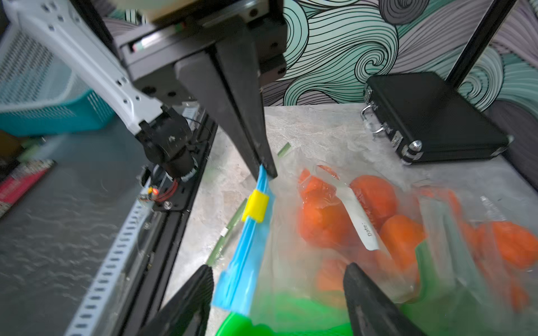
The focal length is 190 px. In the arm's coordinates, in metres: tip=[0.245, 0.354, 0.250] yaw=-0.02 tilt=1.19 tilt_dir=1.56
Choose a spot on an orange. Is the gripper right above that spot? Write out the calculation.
Orange: at (372, 189)
Going straight down, the gripper lands at: (278, 320)
Error right in the image: about 0.133 m
Error up in the image: about 0.129 m
Image right, in the arm's axes = (cos(yaw), sin(yaw)) = (cos(-0.02), sin(-0.02)) = (1.000, -0.020)
Image up, in the arm's axes = (-sin(yaw), cos(yaw)) = (0.020, 1.000)
Move = error right * image right + error up * image up = 0.133 * (1.000, -0.020) + 0.129 * (0.020, 1.000) = (0.136, 0.126) m
New position = tip + move = (0.245, 0.354) + (0.136, 0.126) = (0.381, 0.480) m
Distance to move = sqrt(0.136^2 + 0.126^2) = 0.185 m
Lined up (within 0.02 m)? 0.185 >= 0.02, so no
